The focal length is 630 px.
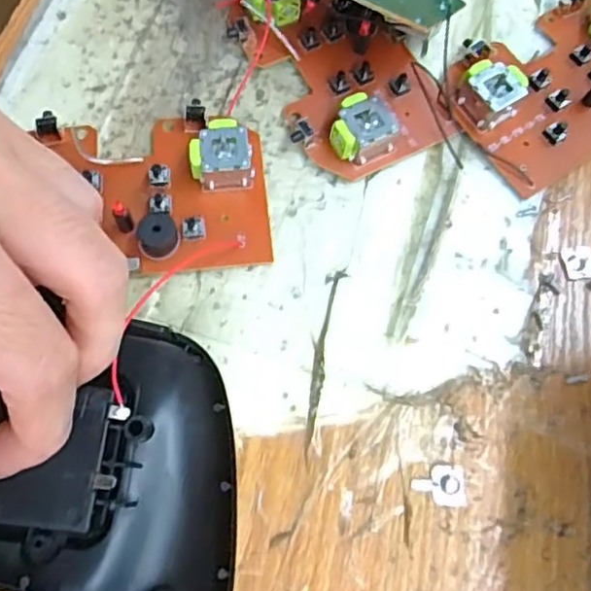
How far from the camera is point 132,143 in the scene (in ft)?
0.699

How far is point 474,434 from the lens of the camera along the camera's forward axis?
0.637 ft

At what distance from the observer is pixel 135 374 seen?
0.611 ft

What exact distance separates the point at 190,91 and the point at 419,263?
102mm

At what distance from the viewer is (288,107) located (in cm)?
21.8

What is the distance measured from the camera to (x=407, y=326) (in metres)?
0.200

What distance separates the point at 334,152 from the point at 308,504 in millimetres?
108

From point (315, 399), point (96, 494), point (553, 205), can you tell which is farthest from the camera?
point (553, 205)

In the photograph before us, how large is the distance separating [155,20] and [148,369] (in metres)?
0.133

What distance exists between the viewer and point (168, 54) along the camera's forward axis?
0.224m

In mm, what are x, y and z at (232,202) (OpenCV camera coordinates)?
(-21, -31, 207)

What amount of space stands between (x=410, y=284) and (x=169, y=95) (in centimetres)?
10.8

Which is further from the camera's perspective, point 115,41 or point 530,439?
point 115,41

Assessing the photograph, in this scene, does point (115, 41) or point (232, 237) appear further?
point (115, 41)

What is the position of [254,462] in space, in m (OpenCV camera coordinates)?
(-0.012, 0.045, 0.190)

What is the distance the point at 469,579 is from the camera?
0.184 metres

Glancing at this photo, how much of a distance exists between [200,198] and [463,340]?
0.094 metres

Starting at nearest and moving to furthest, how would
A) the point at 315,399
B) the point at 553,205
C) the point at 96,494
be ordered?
the point at 96,494
the point at 315,399
the point at 553,205

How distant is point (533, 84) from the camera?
0.221 m

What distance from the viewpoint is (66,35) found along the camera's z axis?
224mm

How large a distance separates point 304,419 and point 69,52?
0.155m

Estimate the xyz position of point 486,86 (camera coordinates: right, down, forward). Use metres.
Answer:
(0.065, -0.071, 0.207)

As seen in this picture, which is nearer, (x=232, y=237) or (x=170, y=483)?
(x=170, y=483)
